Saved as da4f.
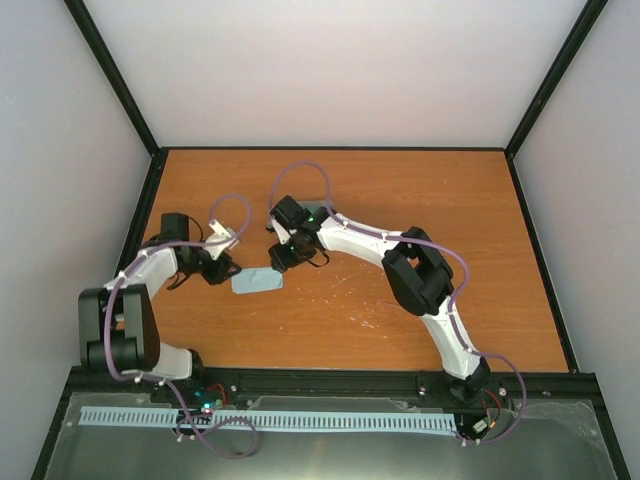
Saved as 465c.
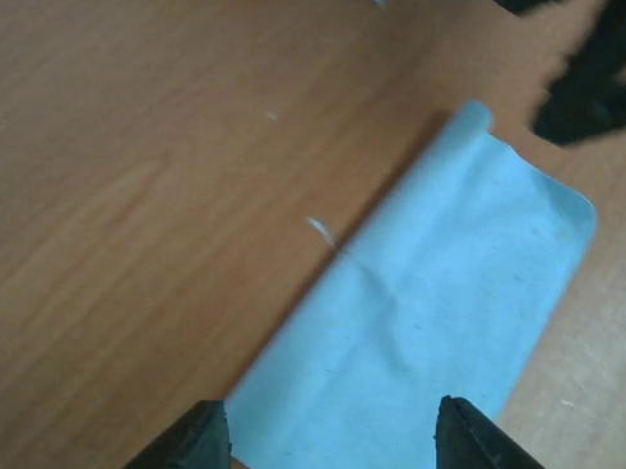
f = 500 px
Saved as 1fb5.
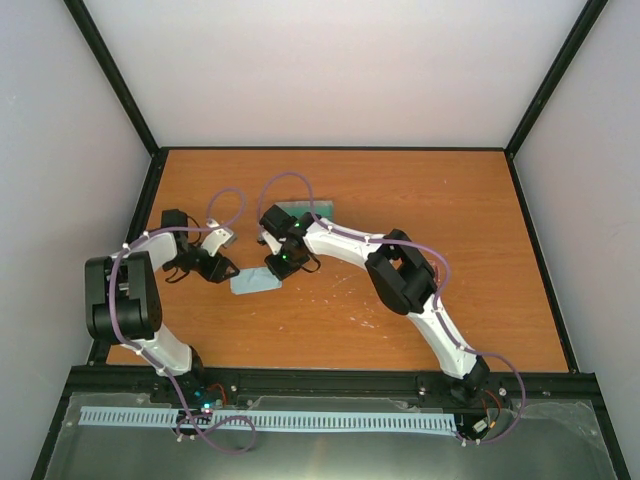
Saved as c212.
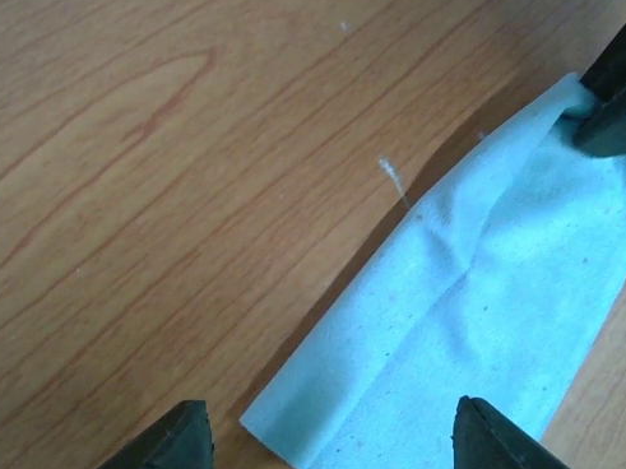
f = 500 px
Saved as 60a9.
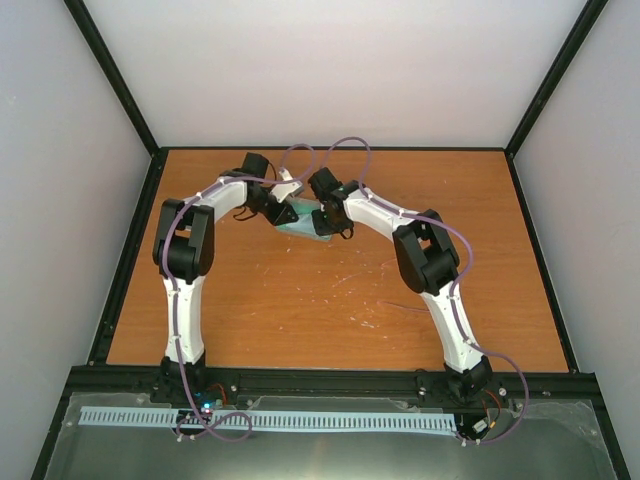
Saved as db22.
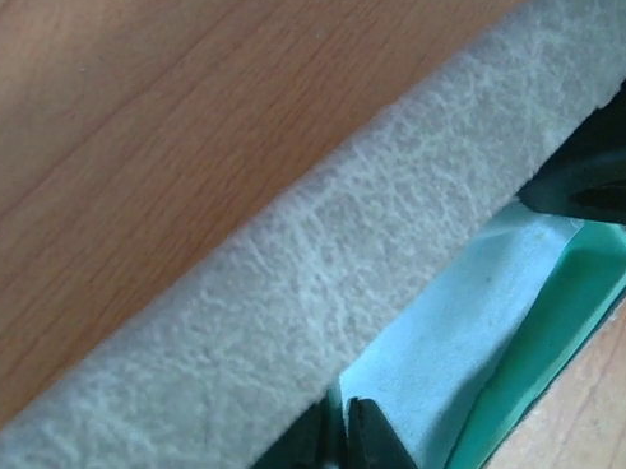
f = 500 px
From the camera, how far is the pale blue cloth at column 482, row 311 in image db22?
~13.5 centimeters
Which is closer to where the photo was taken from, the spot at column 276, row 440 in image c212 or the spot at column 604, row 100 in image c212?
the spot at column 276, row 440 in image c212
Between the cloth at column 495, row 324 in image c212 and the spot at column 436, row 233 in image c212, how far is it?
~3.2 centimeters
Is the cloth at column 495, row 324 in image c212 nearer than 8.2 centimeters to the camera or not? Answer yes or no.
no
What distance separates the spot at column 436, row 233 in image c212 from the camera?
~12.9 centimeters
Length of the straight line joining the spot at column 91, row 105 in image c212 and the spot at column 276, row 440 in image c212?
~8.9 centimeters
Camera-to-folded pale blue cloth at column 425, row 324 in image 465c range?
~15.8 centimeters
